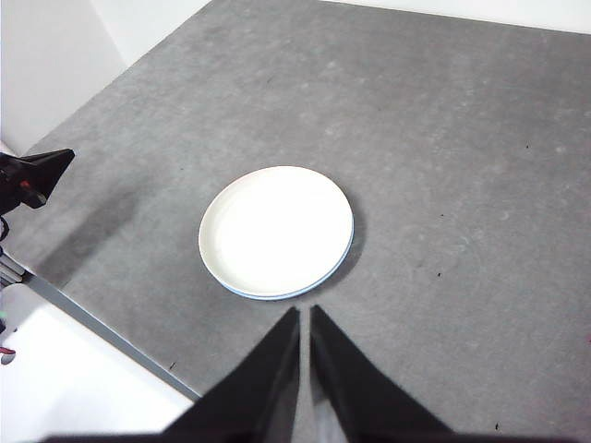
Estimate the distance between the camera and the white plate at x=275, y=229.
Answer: Estimated at 0.560 m.
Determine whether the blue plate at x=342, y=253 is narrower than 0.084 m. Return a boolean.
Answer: false
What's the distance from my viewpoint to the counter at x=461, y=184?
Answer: Around 0.556 m.
